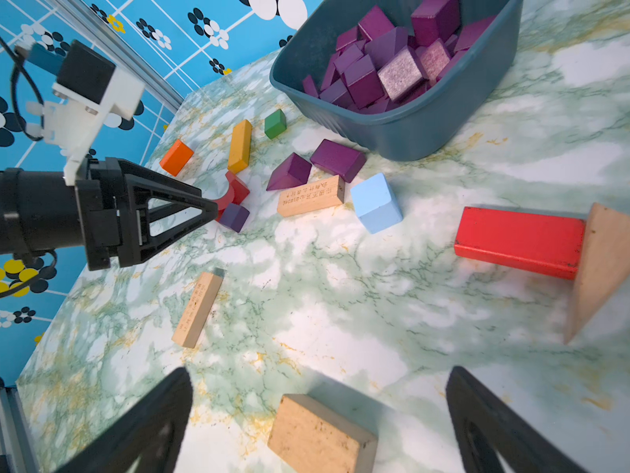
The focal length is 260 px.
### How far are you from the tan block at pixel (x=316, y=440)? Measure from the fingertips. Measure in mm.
Right now, the tan block at pixel (x=316, y=440) is 83 millimeters from the gripper tips.

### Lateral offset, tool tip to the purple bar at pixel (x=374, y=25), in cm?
The off-center distance of the purple bar at pixel (x=374, y=25) from the gripper centerline is 6.8 centimeters right.

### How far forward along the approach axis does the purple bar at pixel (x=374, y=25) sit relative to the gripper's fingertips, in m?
Measured along the approach axis, the fingertips are short of the purple bar at pixel (x=374, y=25) by 0.309 meters.

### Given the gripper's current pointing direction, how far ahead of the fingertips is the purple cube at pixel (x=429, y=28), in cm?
The along-axis distance from the fingertips to the purple cube at pixel (x=429, y=28) works out to 24.0 centimeters.

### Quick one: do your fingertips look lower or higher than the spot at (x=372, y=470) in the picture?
In the picture, the fingertips appear higher than the spot at (x=372, y=470).

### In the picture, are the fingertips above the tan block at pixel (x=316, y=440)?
Yes.

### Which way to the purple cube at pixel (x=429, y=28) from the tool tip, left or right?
To grasp the purple cube at pixel (x=429, y=28), the jaws have to slide right.

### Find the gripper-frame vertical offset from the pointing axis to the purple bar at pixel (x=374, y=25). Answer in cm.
For the arm to point straight at the purple bar at pixel (x=374, y=25), its up/down shift in the gripper's own frame is 15.0 centimeters up.

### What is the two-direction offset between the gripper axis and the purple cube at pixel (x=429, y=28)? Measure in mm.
The sideways and vertical offset from the gripper's axis to the purple cube at pixel (x=429, y=28) is 108 millimeters right and 136 millimeters up.

